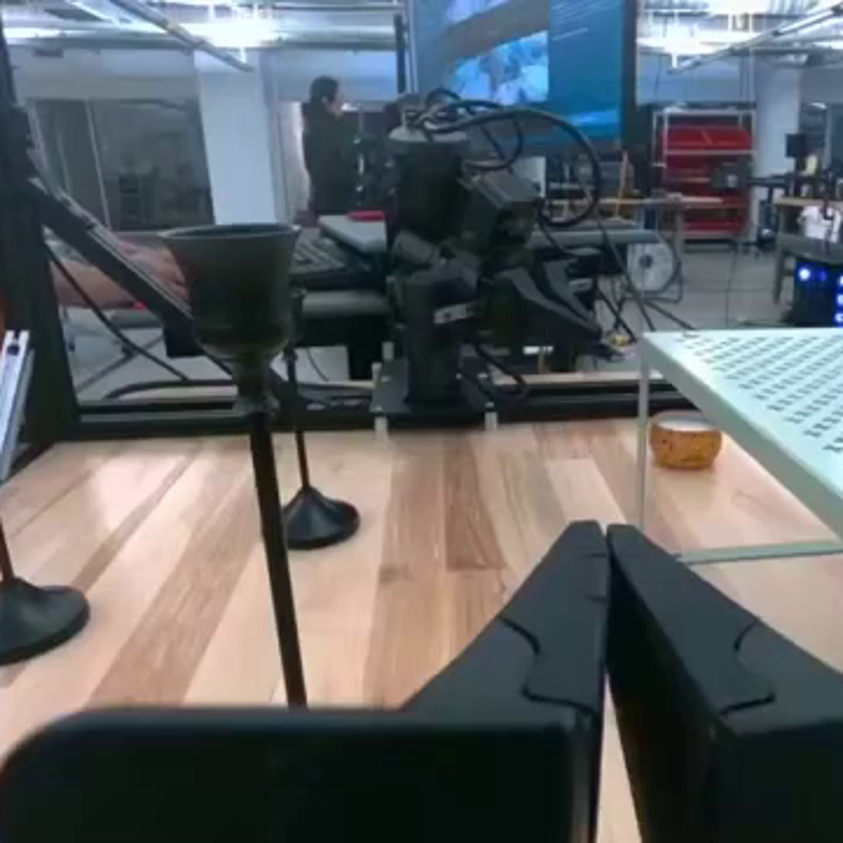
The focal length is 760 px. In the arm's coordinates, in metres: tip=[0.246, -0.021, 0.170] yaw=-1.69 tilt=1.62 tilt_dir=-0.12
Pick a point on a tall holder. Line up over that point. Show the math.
Tall holder: at (29, 617)
Going straight down, the gripper lands: below the image
Gap right in the image ≈ -0.283 m
Gap up in the image ≈ 0.256 m
Image right, in the arm's axes = (cos(yaw), sin(yaw)) = (cos(-1.69), sin(-1.69)) = (-0.119, -0.993)
Image up, in the arm's axes = (-sin(yaw), cos(yaw)) = (0.993, -0.119)
Move = gap right · image right + gap up · image up = -0.283 · (-0.119, -0.993) + 0.256 · (0.993, -0.119) = (0.288, 0.251) m
Target = tip + move = (0.246, -0.021) + (0.288, 0.251) = (0.534, 0.230) m
Length of the move = √(0.288² + 0.251²) = 0.382 m
Lined up to begin with (within 0.02 m)? 0.382 ≥ 0.02, so no
